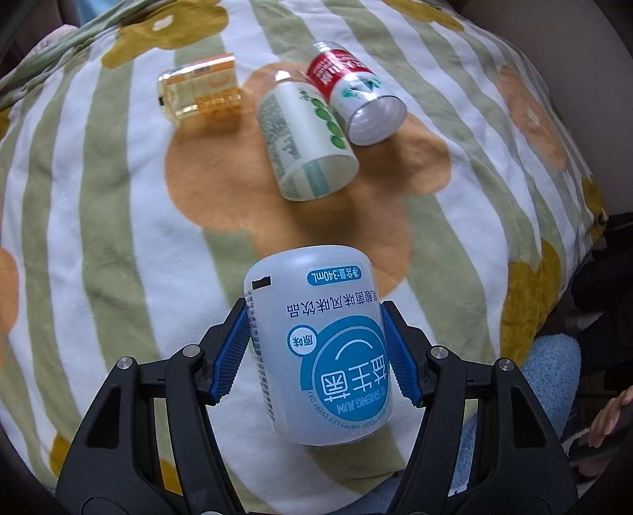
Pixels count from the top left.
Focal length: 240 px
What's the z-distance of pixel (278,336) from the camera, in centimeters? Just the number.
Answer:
9.1
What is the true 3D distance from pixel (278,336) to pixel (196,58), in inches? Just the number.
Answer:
14.7
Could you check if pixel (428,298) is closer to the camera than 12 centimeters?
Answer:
No
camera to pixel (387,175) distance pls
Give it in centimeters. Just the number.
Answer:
22.9
